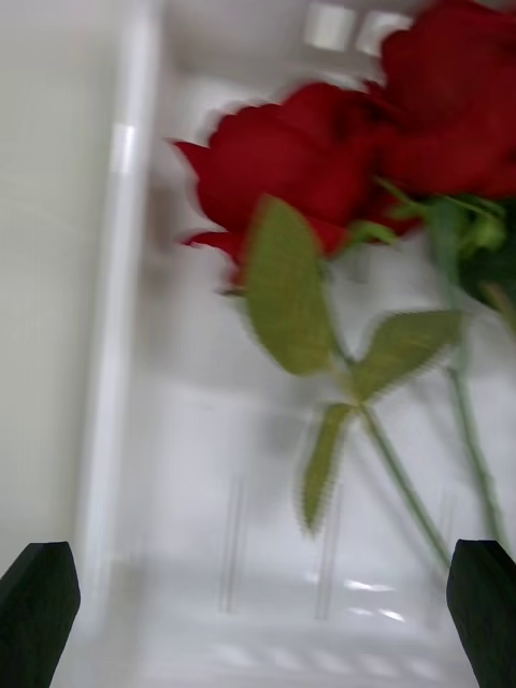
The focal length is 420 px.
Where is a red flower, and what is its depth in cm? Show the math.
Pixel: (325, 154)
Opposite edges: (197, 185), (375, 160)
Size in pixels = √((375 - 197)² + (185 - 160)²) = 180 px
Actual size ≈ 6.6 cm
Distance = focal length · actual size / size in pixels = 420 · 6.6 / 180 = 15.4 cm
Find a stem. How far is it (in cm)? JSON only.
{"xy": [445, 220], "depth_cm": 17.7}
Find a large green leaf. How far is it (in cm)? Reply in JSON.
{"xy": [282, 273], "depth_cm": 14.1}
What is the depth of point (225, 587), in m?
0.216
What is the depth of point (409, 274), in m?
0.215
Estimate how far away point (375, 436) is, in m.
0.210
